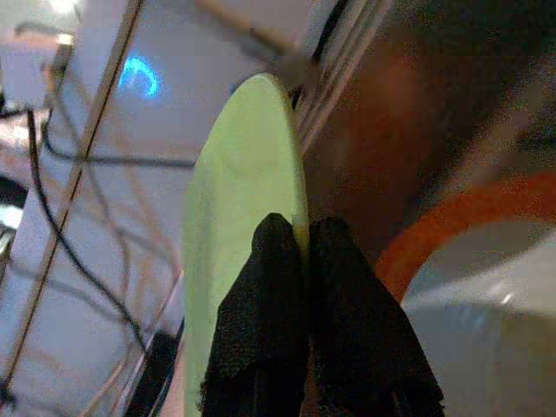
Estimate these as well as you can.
Comparing the spot at pixel x=172, y=327 and the spot at pixel x=260, y=337, the more distant object is the spot at pixel x=172, y=327.
Seen from the camera, of the spot at pixel x=156, y=158 and the spot at pixel x=190, y=275 the further one is the spot at pixel x=156, y=158.
From the lens, the spot at pixel x=309, y=137 is about 0.349 m away.
